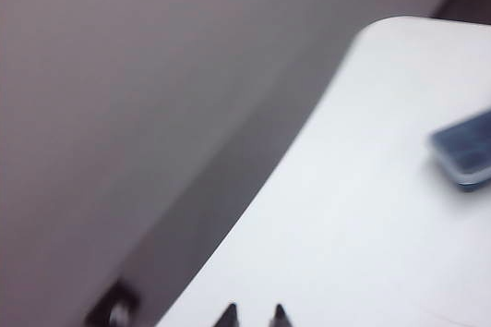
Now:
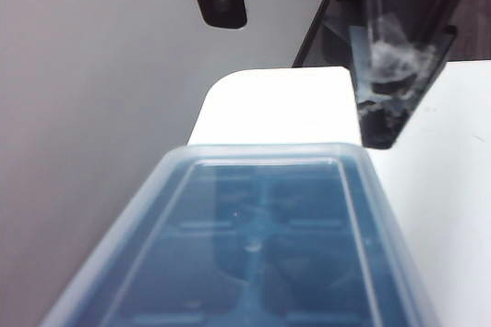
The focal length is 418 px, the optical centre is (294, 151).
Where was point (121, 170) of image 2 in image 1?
[253, 96]
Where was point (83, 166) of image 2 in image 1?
[225, 85]
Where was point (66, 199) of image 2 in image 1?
[207, 111]
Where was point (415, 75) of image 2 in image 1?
moved
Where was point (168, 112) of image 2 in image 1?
[301, 50]
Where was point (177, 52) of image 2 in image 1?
out of view
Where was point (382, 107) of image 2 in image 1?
out of view
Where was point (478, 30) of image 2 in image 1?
out of view
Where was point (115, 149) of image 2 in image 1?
[252, 76]
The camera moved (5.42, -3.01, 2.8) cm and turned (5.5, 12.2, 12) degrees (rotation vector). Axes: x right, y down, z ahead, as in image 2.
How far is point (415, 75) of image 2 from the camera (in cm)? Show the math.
Same point in image 1: it moved, so can't triangulate
Depth by eye: about 15.1 cm
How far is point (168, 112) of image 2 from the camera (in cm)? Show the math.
Same point in image 1: (301, 50)
Lens distortion: small
With the camera's turn undone = (301, 50) rotated by (-5.5, -12.2, -12) degrees = (195, 100)
Disparity in x = 195 - 168 = 27 px
Pixels from centre = 195 - 294 = -99 px
Depth = (focal length * move right - pixels from centre * move ahead) / disparity = (418 * 5.42 - (-99) * 2.8) / 27 = (2265.56 - (-277.2)) / 27 = 2542.76 / 27 = 94.2 cm
